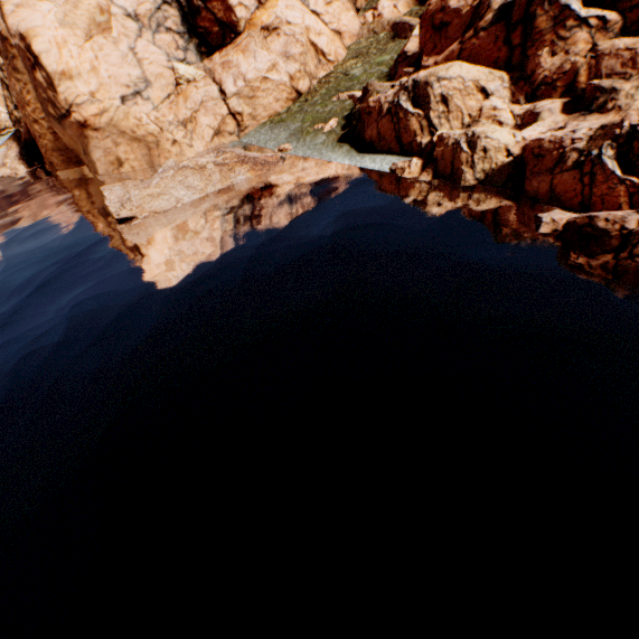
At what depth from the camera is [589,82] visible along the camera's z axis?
17011 millimetres

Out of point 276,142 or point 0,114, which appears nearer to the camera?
point 276,142

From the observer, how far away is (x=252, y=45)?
35434 mm

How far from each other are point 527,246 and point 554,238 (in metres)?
1.13

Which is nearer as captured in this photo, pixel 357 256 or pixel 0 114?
pixel 357 256

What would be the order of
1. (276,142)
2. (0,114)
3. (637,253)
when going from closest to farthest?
(637,253), (276,142), (0,114)

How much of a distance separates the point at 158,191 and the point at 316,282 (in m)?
15.0

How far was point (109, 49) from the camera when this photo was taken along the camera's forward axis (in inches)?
1331

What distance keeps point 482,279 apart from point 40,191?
127 feet

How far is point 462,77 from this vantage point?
65.5 feet

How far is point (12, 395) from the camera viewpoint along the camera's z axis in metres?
11.6

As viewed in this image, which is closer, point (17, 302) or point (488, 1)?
point (17, 302)

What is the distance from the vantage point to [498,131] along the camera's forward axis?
58.6ft

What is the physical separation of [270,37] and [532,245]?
37.0 m

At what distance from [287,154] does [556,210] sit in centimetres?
2032

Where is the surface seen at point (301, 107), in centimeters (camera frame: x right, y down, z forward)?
(-177, -2027, 3324)

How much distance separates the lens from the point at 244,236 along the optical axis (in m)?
18.1

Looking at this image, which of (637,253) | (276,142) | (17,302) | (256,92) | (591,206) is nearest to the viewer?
(637,253)

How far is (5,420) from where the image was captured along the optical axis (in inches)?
427

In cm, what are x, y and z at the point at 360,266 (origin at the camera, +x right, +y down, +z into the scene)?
(163, -218, 1445)

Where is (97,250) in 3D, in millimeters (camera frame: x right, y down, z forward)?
(-12672, -4021, 19759)

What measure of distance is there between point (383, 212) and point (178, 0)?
1597 inches

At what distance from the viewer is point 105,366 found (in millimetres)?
12065
